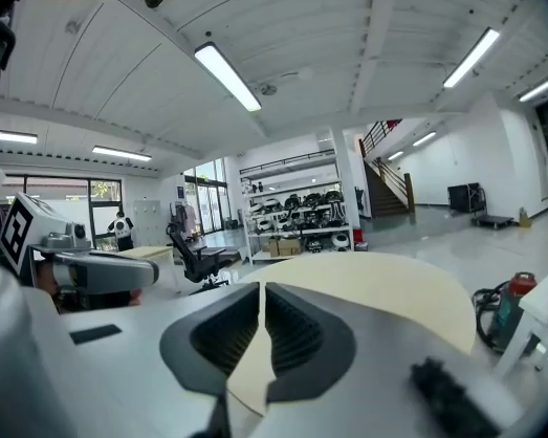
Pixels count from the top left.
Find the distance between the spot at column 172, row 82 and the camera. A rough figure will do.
4 ft
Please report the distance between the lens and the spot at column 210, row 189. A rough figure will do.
18 ft
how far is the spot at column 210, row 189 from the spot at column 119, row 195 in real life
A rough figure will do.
10 ft
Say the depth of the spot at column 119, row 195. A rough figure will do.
11 ft
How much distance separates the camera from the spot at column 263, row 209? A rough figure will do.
10 ft
